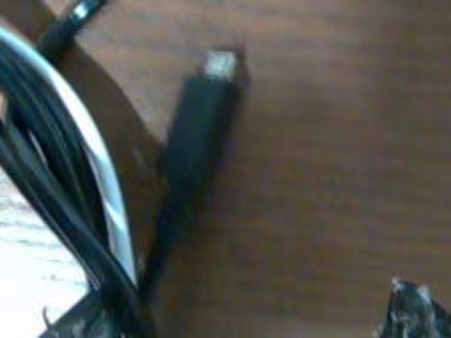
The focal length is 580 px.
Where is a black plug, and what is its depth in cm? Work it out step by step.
Location: (187, 160)
Edges: (159, 165), (209, 181)
Apparent size = sqrt((209 - 159)^2 + (181 - 165)^2) = 52 px
Real size: about 1.1 cm
Distance = focal length * real size / apparent size = 580 * 1.1 / 52 = 12.3 cm
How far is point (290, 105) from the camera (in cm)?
12.2
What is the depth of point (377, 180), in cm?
12.2
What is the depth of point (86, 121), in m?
0.118
